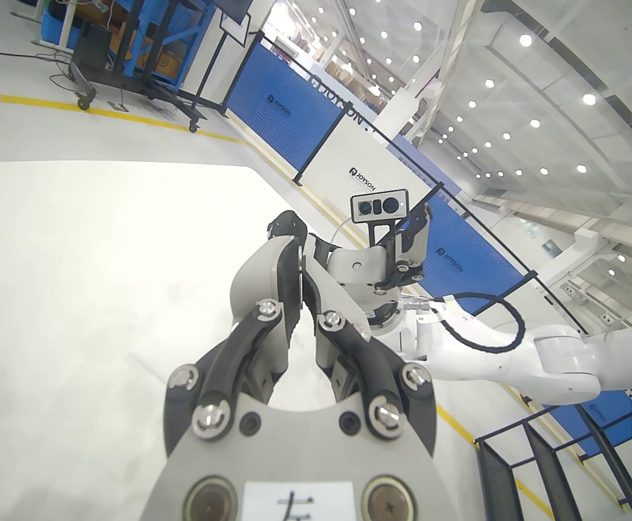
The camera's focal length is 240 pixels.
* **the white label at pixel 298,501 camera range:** 49 mm
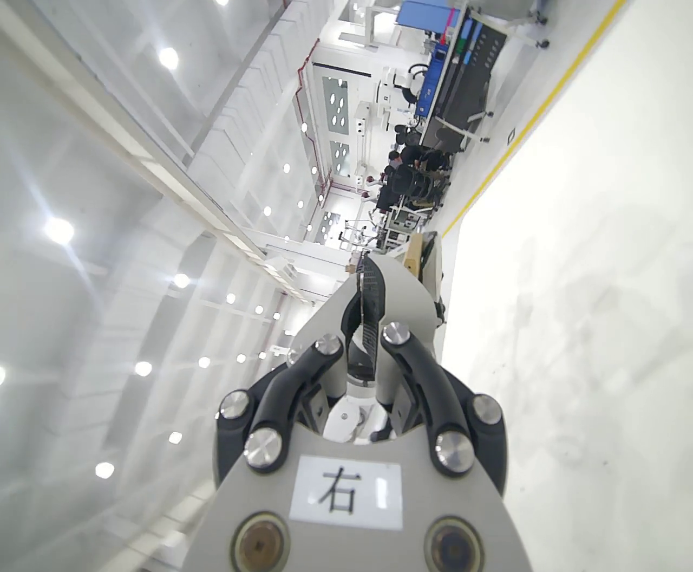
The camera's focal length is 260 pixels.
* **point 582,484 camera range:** 170 mm
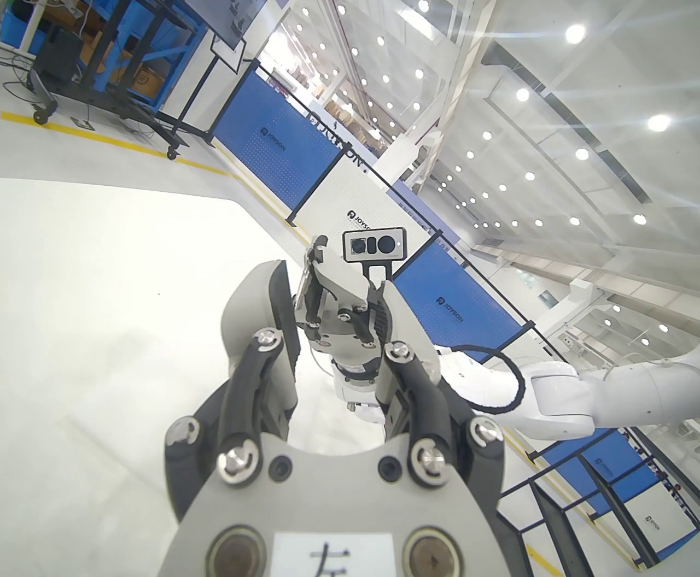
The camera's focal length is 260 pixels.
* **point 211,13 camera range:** 1697 mm
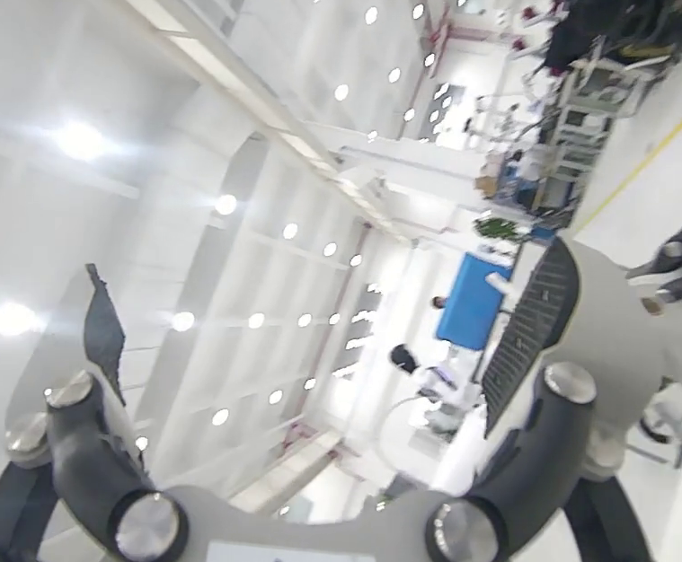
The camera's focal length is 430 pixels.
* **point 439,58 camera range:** 8293 mm
